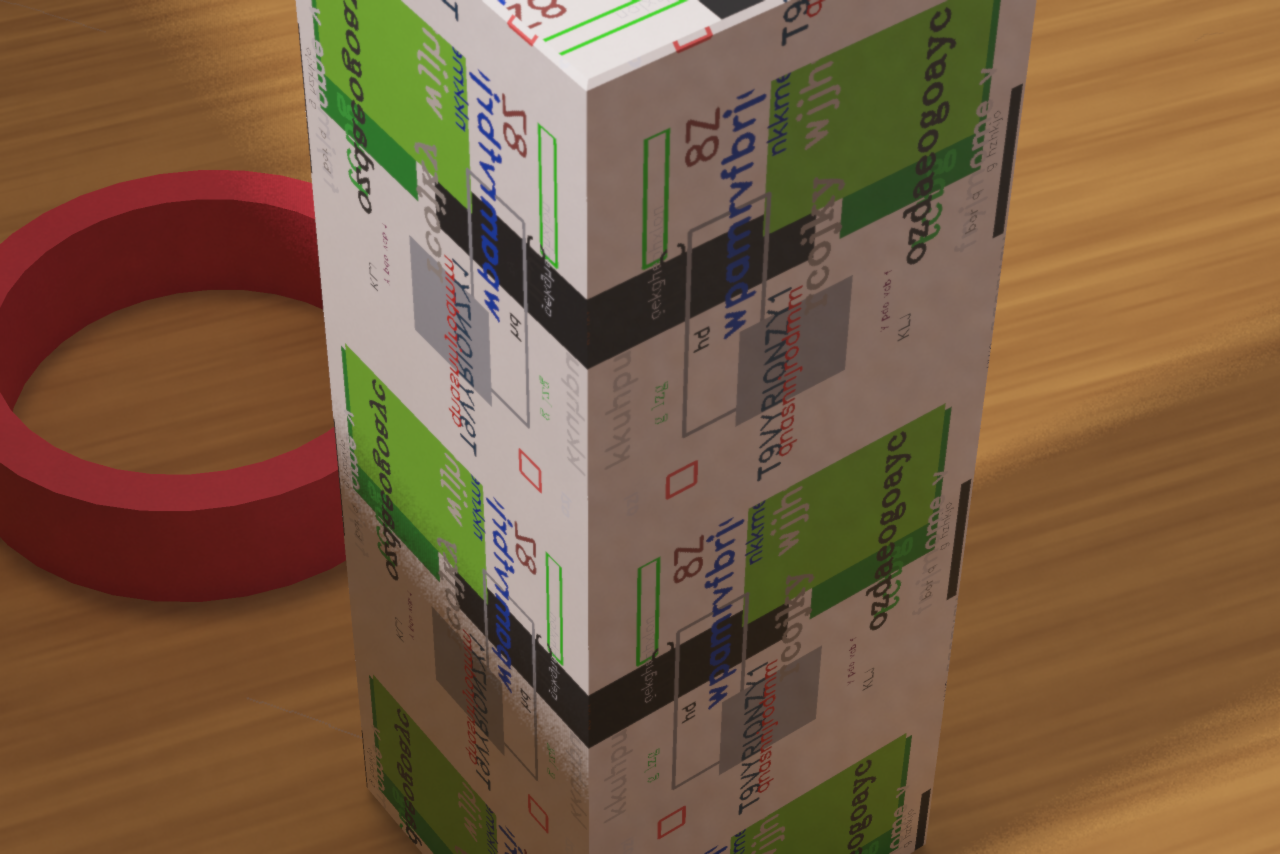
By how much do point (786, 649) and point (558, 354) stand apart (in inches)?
3.24

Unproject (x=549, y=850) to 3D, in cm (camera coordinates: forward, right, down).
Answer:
(43.5, -1.4, 6.4)

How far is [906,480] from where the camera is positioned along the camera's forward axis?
41.5 cm

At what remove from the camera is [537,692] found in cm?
41.2

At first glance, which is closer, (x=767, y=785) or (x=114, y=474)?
(x=767, y=785)

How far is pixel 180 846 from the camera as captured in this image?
0.49 m

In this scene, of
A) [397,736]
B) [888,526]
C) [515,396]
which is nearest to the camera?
[515,396]

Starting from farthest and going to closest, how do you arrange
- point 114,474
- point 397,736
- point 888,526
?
point 114,474
point 397,736
point 888,526

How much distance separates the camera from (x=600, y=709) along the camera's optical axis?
40.1cm

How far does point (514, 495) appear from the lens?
1.275 ft

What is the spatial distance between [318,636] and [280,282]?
9.2 cm

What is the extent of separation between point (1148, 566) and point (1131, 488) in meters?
0.02

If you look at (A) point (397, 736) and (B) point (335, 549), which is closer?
(A) point (397, 736)

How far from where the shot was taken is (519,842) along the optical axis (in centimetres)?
44.4

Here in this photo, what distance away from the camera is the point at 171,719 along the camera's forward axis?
507mm

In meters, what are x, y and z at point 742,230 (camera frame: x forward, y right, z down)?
(0.356, 0.013, -0.024)

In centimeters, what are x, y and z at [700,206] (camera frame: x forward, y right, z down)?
(34.8, 0.7, -2.7)

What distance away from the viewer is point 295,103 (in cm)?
63.0

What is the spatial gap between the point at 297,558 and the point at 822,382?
0.17 metres

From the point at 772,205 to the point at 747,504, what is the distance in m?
0.05

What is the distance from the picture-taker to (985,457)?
1.822ft

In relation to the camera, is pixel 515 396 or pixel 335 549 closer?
pixel 515 396

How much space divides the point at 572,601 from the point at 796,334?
47 millimetres
